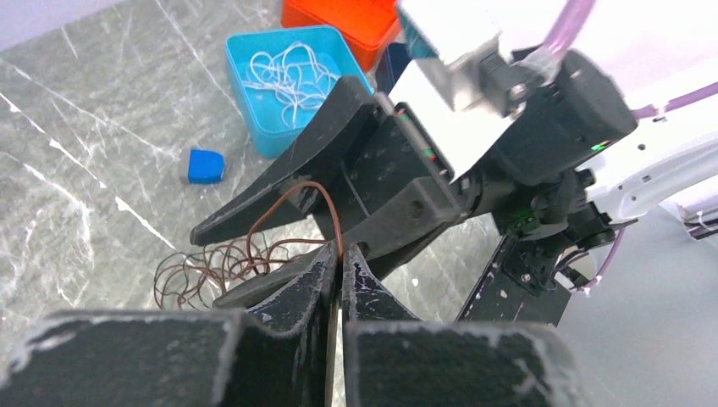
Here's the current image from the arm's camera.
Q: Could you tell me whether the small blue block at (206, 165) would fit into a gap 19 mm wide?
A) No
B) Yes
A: A
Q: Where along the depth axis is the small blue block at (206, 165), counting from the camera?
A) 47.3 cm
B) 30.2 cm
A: A
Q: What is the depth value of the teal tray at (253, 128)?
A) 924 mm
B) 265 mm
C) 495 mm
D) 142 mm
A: C
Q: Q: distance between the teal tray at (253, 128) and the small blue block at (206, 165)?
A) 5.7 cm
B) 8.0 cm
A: B
